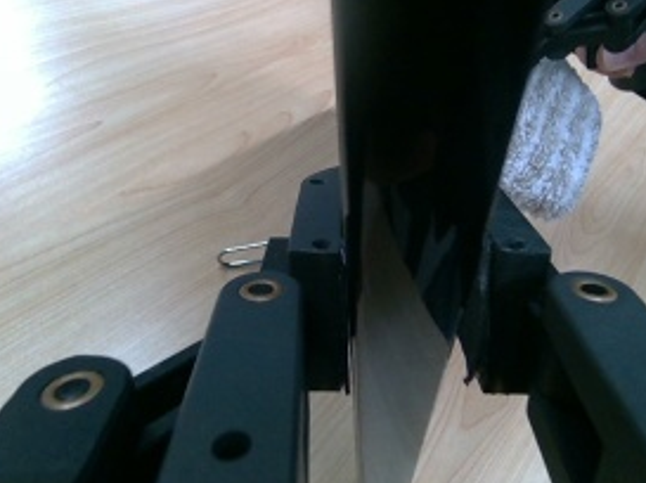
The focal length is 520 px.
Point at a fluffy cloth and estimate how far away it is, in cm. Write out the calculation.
Position in the image: (557, 129)
Edges: (535, 213), (573, 69)
Apparent size = sqrt((573 - 535)^2 + (213 - 69)^2) = 149 px
Physical size: about 6.8 cm
Distance from the camera = focal length * physical size / apparent size = 520 * 6.8 / 149 = 23.7 cm
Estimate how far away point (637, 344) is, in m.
0.06
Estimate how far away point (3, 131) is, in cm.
30.4
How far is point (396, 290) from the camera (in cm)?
7.0
